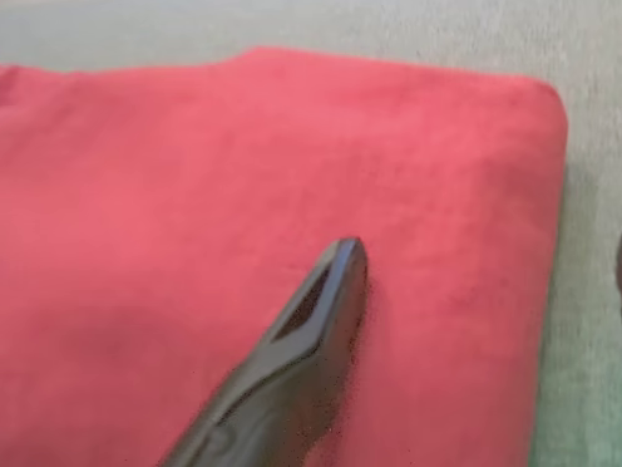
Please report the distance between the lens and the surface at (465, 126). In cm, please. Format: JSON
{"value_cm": 13.6}
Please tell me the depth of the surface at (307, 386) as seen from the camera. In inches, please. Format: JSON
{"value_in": 3.4}
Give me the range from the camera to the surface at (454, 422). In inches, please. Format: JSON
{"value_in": 3.9}
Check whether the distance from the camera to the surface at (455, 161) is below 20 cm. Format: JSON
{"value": true}
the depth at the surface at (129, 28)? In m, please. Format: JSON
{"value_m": 0.327}
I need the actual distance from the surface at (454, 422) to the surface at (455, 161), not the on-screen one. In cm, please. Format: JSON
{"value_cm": 5.5}
